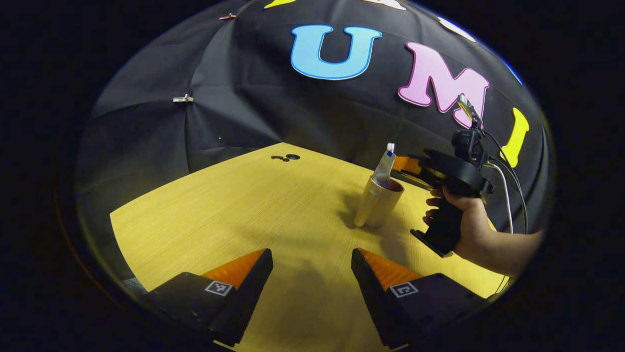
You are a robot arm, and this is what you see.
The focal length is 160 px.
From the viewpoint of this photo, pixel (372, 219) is 29.0 centimetres away.
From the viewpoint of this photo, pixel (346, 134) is 56.4 centimetres away.
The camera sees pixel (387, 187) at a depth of 29.2 centimetres.
